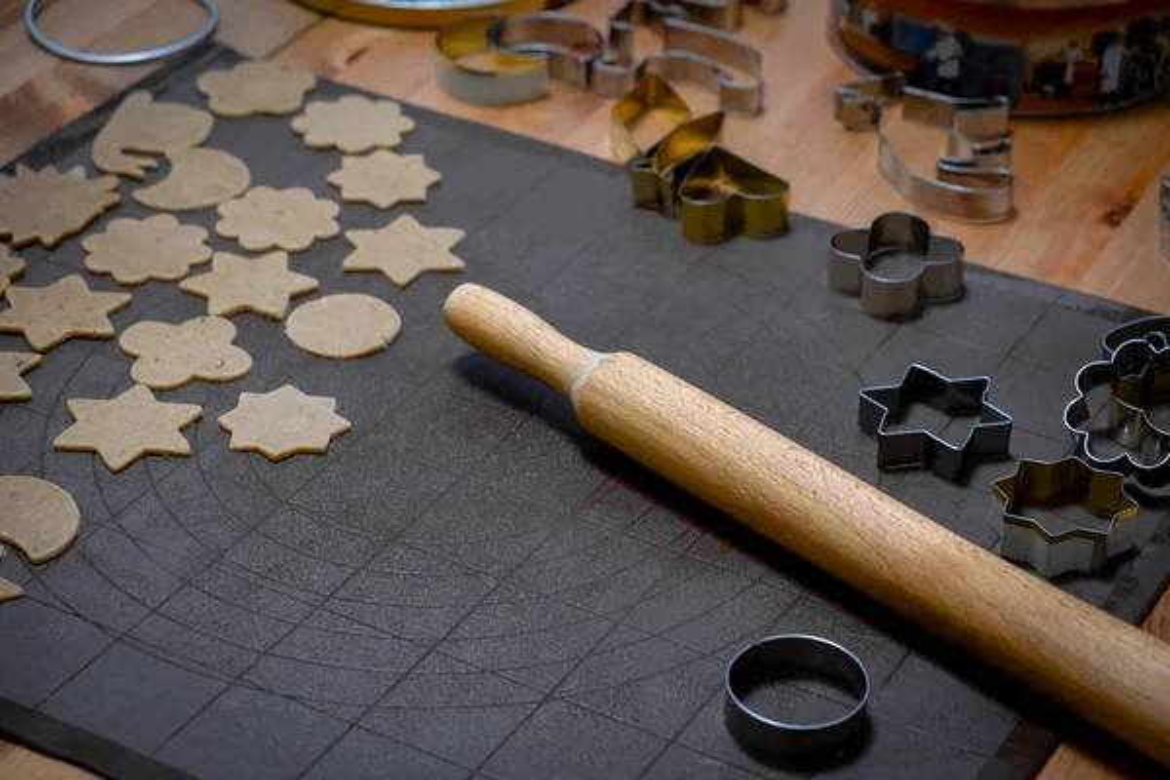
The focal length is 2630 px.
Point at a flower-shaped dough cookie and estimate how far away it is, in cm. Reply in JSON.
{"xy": [184, 351], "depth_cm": 87.3}
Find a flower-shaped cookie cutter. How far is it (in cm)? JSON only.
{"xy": [1055, 496], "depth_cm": 80.1}
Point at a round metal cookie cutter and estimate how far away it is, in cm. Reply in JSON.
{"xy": [794, 660], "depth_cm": 75.4}
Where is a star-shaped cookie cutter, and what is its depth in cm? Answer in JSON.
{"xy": [923, 439], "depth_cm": 80.8}
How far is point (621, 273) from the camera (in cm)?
90.7
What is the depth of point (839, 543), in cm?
75.7
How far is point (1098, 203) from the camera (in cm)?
94.1
